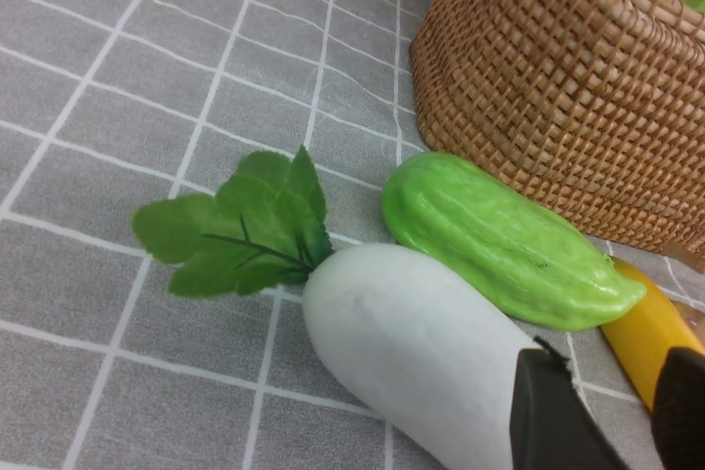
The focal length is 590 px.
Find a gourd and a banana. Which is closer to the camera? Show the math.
Gourd: pixel (506, 242), depth ≈ 26.3 cm
Banana: pixel (645, 327), depth ≈ 29.9 cm
Depths: 26.3 < 29.9
Closer: gourd
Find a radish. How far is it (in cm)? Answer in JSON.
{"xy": [410, 345], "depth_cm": 19.0}
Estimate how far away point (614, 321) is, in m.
0.308
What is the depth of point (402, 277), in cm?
20.2
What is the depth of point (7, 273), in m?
0.190
